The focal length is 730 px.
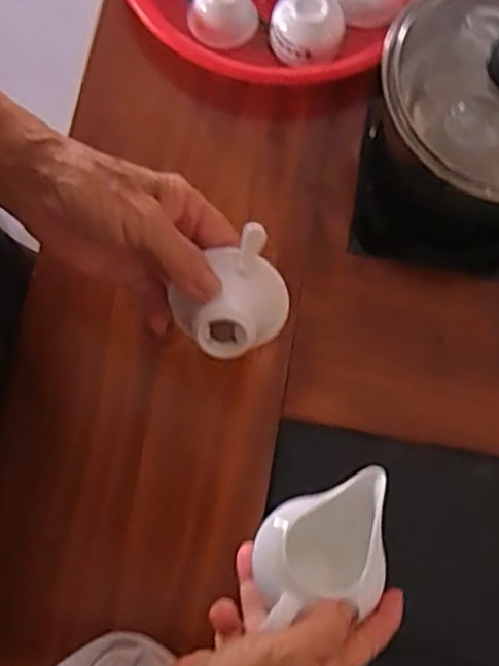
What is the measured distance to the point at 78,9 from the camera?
1.509m

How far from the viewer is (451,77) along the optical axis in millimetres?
511

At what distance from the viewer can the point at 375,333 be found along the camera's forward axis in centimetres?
51.1

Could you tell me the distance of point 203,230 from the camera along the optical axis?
390 millimetres

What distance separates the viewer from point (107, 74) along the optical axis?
1.837ft

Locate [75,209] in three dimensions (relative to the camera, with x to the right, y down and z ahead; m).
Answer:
(-0.086, -0.061, 0.357)

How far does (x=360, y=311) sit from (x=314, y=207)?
0.085 metres

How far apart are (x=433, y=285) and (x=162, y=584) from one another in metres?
0.315

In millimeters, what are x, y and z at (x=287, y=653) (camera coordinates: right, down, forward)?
(19, 163, 371)

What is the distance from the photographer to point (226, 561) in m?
0.579

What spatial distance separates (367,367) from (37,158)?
0.864 feet

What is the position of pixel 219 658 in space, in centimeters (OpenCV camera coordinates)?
(-1.5, 16.4, 36.8)

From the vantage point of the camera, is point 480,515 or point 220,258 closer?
point 220,258

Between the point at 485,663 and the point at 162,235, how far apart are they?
1.138 ft

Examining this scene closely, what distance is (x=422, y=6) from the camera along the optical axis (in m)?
0.491

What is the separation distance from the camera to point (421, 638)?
0.474 metres

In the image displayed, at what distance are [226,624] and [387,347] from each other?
21.1cm

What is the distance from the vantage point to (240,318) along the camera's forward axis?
380 mm

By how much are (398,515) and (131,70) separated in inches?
15.15
